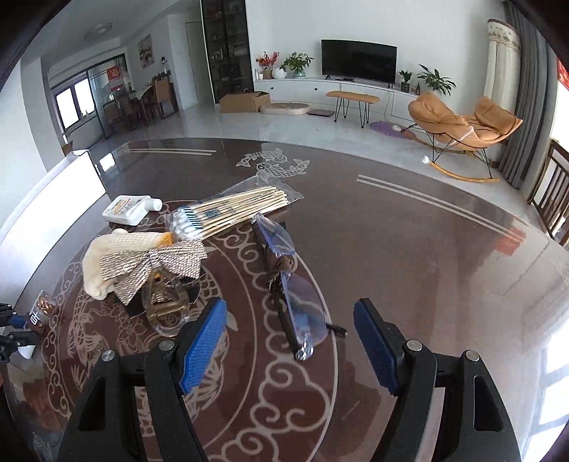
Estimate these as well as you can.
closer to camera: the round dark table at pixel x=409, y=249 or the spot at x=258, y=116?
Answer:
The round dark table at pixel x=409, y=249.
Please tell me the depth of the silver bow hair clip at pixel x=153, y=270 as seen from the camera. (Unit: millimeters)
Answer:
~126 mm.
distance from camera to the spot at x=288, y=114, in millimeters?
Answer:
~2167 mm.
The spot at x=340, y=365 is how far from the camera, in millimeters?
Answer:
~126 mm.
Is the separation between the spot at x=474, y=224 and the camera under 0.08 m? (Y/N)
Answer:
N.
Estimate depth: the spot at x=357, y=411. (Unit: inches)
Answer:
~4.0 in.
